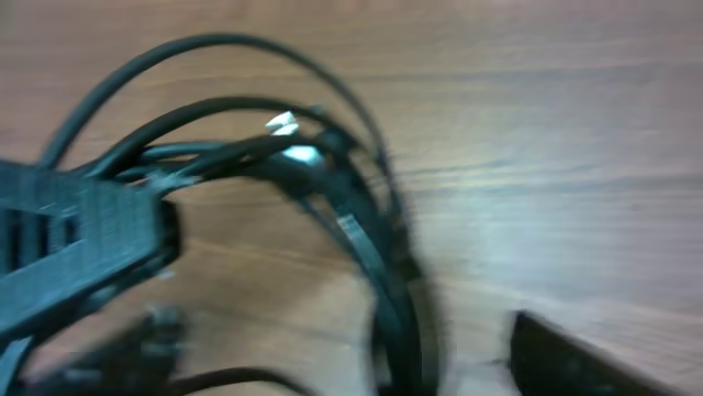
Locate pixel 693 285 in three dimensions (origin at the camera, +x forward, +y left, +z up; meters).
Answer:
(0.288, -0.281, -0.072)

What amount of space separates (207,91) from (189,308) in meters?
0.274

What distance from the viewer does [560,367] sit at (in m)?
0.072

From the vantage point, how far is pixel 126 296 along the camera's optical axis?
17.40 inches

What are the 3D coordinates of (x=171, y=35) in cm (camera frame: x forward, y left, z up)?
(50.8, 25.3, 23.0)

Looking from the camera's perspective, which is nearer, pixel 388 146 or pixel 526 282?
pixel 526 282

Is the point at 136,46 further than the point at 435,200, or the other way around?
the point at 136,46

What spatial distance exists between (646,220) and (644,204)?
0.014m

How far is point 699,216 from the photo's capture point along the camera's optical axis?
29.5 cm

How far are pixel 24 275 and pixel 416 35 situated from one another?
409 mm

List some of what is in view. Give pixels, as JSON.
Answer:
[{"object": "cables", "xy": [374, 242]}]

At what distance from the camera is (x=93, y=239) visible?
0.240 ft

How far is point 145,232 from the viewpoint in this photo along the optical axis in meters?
0.076

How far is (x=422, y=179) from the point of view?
366 mm

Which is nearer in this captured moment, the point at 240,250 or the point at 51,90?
the point at 240,250

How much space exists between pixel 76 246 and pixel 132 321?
44.0cm

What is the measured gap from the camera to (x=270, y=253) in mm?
398

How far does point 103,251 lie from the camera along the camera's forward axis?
2.88 inches
